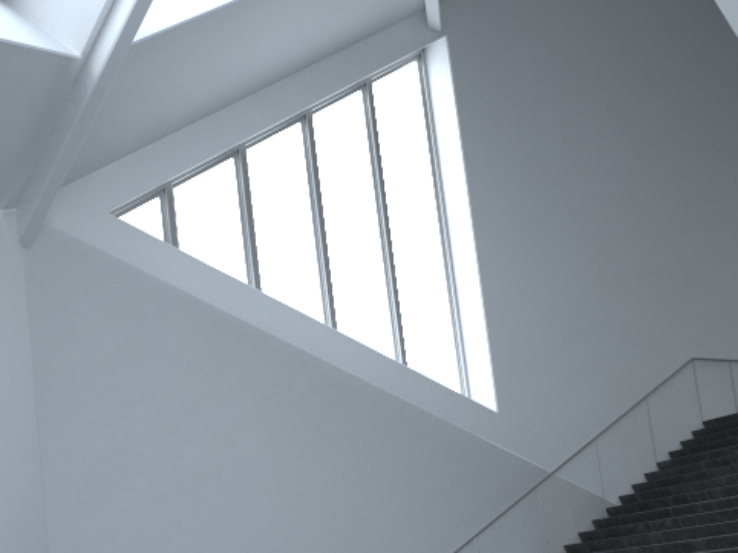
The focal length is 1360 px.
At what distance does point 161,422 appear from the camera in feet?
52.0

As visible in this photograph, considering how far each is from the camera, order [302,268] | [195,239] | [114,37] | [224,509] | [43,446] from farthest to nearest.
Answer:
[302,268] > [195,239] > [224,509] > [43,446] > [114,37]

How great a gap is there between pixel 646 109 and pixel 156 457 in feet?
41.3

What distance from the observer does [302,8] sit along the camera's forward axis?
17.5 m

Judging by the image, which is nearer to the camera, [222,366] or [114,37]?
[114,37]

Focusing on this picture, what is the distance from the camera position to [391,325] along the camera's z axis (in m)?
19.7

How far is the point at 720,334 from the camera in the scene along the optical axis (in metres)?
24.4

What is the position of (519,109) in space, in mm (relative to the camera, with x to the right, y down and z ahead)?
(2390, -2637, 22043)

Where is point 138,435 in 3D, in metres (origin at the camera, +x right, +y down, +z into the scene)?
(-2.68, 1.85, 15.58)

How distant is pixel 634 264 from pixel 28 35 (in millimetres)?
13047

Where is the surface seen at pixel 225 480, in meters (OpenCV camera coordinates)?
(-1.74, 2.47, 16.27)

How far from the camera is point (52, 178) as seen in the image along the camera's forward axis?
1462 centimetres

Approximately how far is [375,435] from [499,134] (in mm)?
5846

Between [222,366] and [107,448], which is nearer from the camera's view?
[107,448]

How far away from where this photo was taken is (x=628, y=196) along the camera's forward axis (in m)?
23.5

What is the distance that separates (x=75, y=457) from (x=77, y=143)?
11.4 feet

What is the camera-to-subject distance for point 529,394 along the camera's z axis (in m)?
20.5

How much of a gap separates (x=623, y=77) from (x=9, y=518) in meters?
14.8

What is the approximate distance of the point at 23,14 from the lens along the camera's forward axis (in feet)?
45.5

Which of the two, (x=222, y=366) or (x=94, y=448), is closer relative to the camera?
(x=94, y=448)

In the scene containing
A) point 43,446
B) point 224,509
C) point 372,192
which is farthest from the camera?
point 372,192

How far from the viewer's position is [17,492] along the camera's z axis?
13.7 metres

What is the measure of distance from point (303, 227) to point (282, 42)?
2.68 metres
